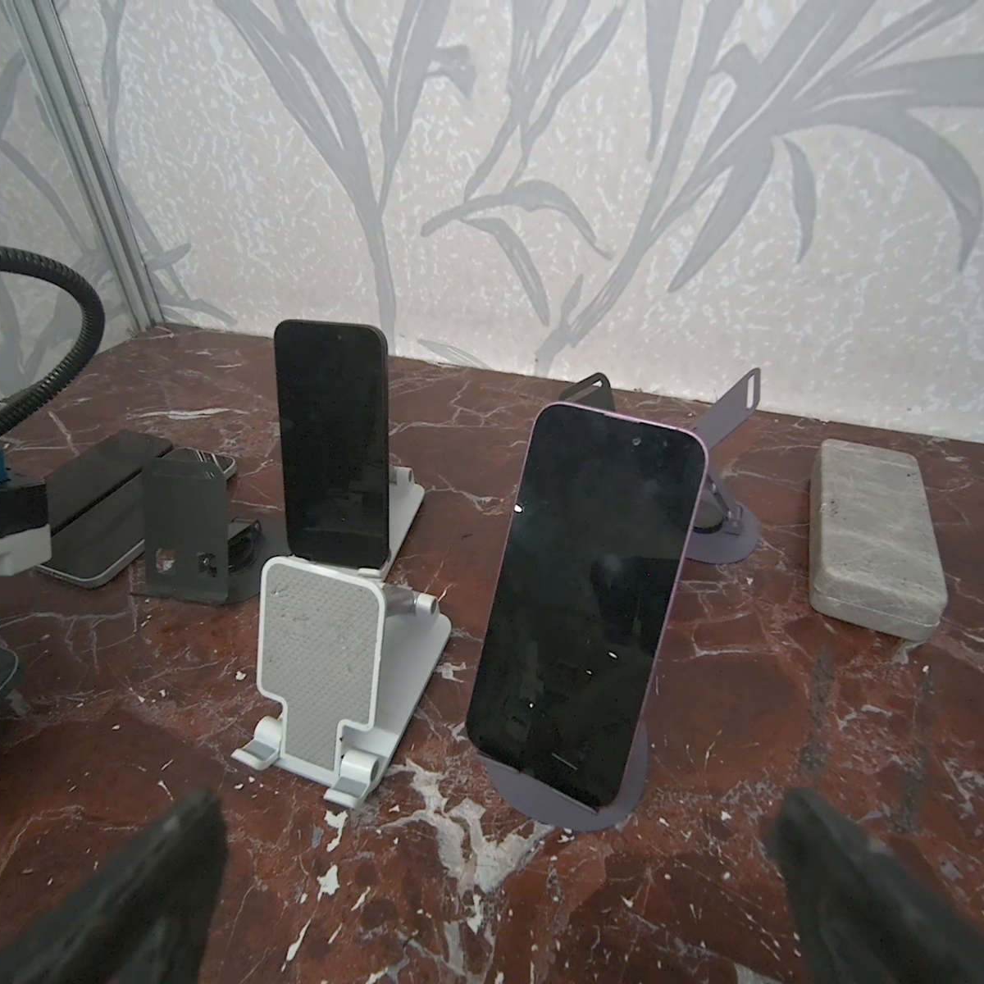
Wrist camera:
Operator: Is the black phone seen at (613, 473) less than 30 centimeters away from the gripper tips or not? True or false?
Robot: true
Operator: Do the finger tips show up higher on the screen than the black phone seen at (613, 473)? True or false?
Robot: false
